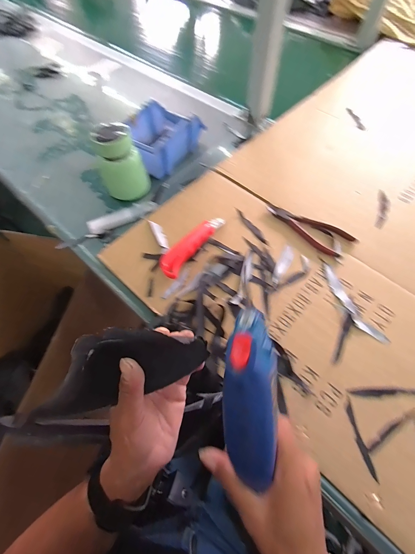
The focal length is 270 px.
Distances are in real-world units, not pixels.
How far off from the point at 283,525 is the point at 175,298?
28.7 cm

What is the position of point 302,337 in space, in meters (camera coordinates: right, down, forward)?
(0.136, 0.087, 0.381)

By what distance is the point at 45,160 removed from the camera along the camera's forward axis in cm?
61.4

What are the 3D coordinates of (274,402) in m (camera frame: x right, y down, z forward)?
(0.050, 0.095, 0.200)

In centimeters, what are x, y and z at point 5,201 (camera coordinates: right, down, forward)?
(-110.7, -41.6, 145.4)

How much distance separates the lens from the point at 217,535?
386 mm

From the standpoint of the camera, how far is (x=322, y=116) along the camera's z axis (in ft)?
2.07

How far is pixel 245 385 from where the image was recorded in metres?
0.19

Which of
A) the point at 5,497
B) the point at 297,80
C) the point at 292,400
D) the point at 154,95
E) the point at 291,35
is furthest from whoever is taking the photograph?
the point at 297,80

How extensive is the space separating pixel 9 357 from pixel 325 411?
94.7 centimetres

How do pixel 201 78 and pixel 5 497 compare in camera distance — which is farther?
pixel 201 78

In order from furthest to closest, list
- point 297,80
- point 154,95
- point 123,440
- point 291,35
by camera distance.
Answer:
1. point 297,80
2. point 291,35
3. point 154,95
4. point 123,440

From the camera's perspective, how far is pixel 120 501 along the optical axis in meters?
0.25

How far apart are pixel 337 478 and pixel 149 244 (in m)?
0.41

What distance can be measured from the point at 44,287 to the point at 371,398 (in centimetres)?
94.1

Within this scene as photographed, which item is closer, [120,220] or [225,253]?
[225,253]

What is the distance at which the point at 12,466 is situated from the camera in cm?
50.3

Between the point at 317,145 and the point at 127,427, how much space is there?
63.7cm

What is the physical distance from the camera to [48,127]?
0.67m

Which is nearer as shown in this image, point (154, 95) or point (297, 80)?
point (154, 95)

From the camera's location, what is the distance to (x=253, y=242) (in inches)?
18.20

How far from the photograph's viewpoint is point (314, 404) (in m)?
0.34

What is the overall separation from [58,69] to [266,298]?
946 millimetres
